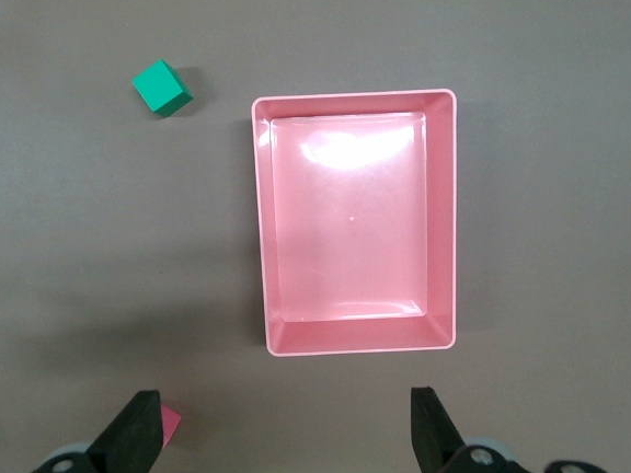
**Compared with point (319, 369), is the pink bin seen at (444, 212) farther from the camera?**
nope

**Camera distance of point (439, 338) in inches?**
22.1 in

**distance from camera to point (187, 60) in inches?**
23.2 in

